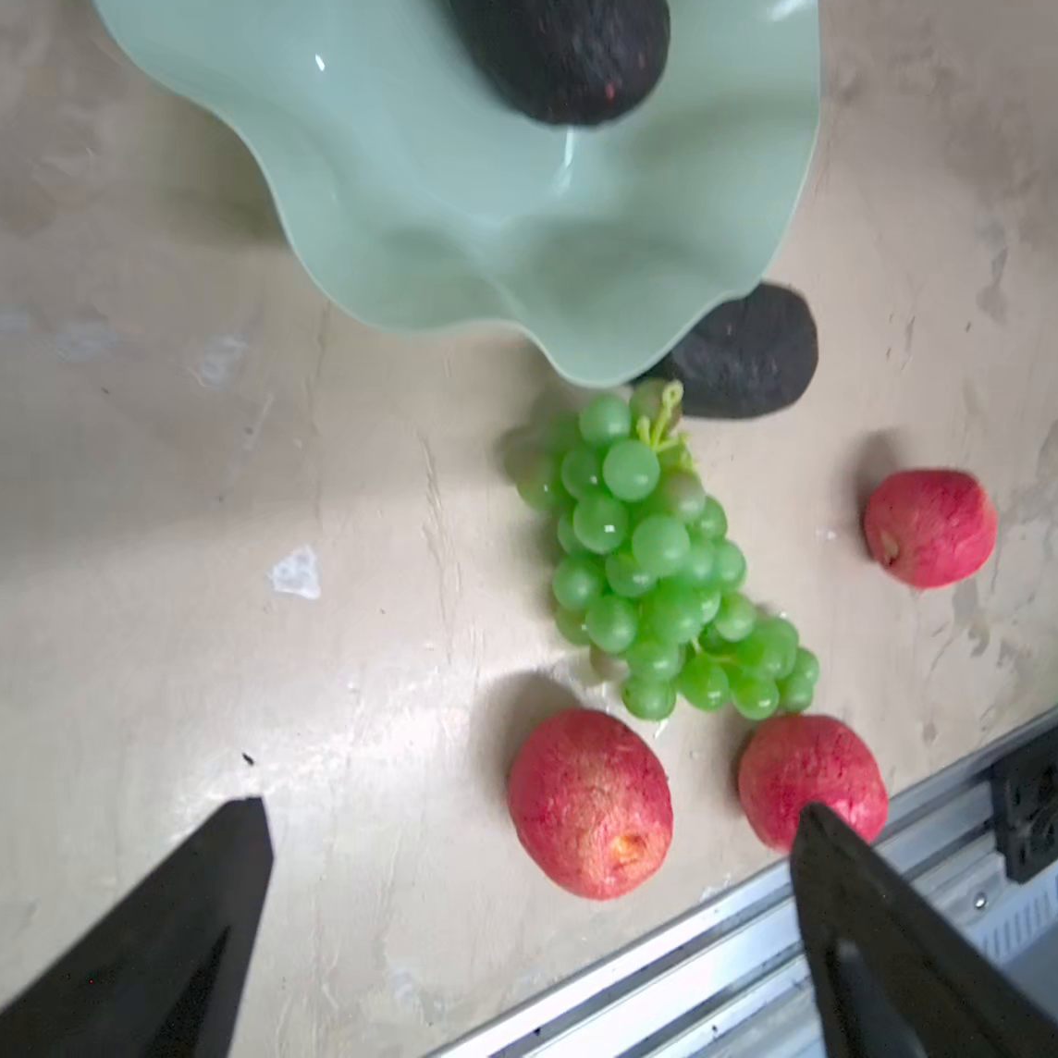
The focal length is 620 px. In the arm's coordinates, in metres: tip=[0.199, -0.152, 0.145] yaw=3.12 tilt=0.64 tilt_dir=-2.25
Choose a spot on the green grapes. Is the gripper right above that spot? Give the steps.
Green grapes: pixel (653, 564)
Spot straight below the gripper: (360, 650)
Offset right in the image ≈ 0.081 m
Offset up in the image ≈ 0.030 m
Image right, in the arm's axes = (cos(yaw), sin(yaw)) = (cos(3.12), sin(3.12)) = (-1.000, 0.022)
Image up, in the arm's axes = (-sin(yaw), cos(yaw)) = (-0.022, -1.000)
Move = offset right × image right + offset up × image up = 0.081 × (-1.000, 0.022) + 0.030 × (-0.022, -1.000) = (-0.082, -0.028) m
Goal = tip + move = (0.199, -0.152) + (-0.082, -0.028) = (0.117, -0.180) m
Length of the move = √((-0.082)² + (-0.028)²) = 0.087 m
Lined up (within 0.02 m)? 0.087 ≥ 0.02, so no
